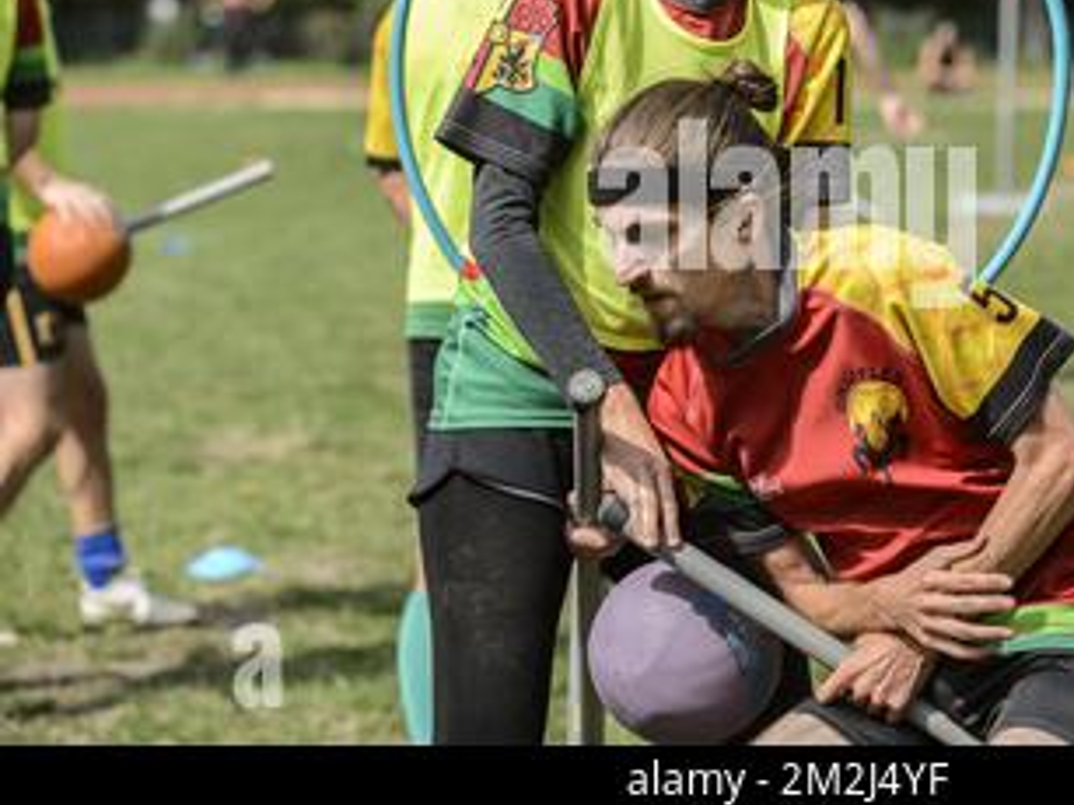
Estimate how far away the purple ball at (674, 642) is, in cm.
385.9
